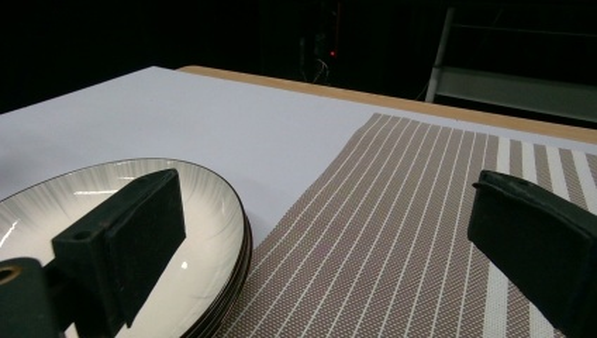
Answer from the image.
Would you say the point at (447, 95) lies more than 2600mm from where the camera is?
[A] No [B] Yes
A
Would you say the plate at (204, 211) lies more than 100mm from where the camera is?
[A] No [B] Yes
B
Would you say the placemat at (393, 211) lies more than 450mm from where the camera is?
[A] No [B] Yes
A
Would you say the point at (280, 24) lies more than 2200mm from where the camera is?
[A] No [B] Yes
A
